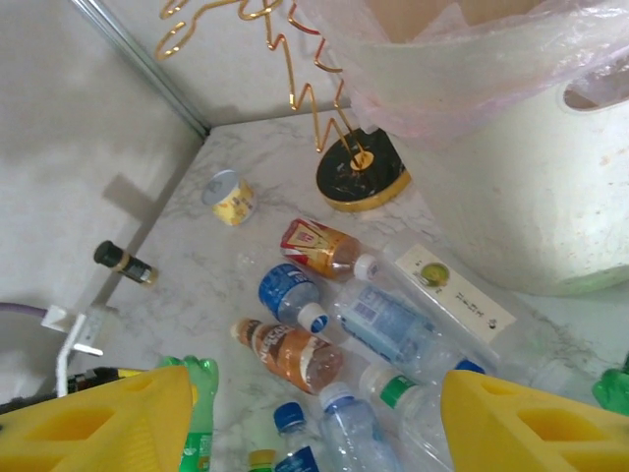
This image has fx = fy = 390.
Give me the depth of the point at (301, 387).
(A) 4cm
(B) 18cm
(C) 8cm
(D) 40cm
(D)
Find the real distance, not the image one, between the point at (583, 243) and the cream bin at (532, 196).
(A) 17cm
(B) 2cm
(C) 8cm
(D) 4cm
(C)
Order the cream bin at (532, 196) and the point at (60, 128) by distance to the camera: which is closest?
(A) the cream bin at (532, 196)
(B) the point at (60, 128)
(A)
what depth is the point at (583, 243) at
(A) 10cm
(B) 17cm
(C) 28cm
(D) 6cm
(C)
depth of the point at (503, 348)
(A) 18cm
(B) 32cm
(B)
Is the point at (541, 48) at a shallower depth than the point at (41, 236)?
(A) No
(B) Yes
(B)
